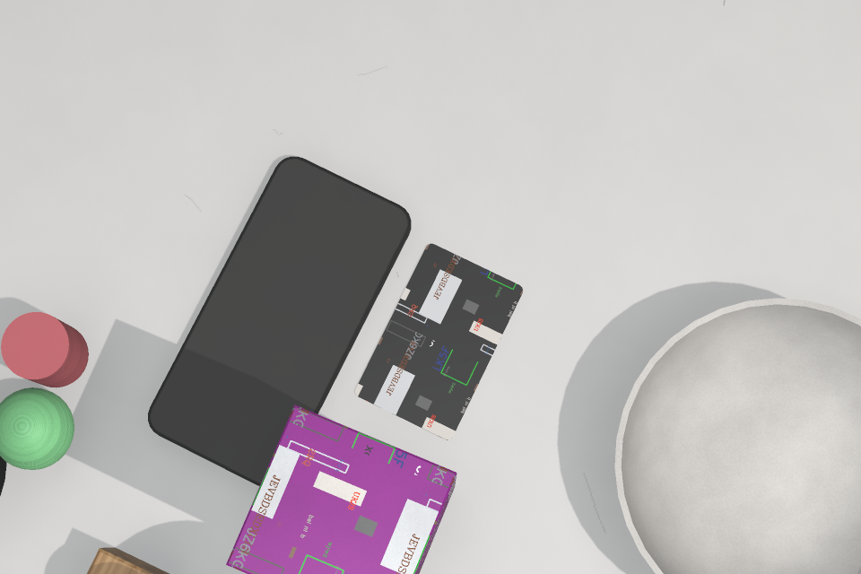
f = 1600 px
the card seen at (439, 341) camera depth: 799 mm
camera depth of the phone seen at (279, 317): 794 mm
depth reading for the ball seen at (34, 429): 756 mm
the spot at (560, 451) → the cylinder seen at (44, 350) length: 255 mm
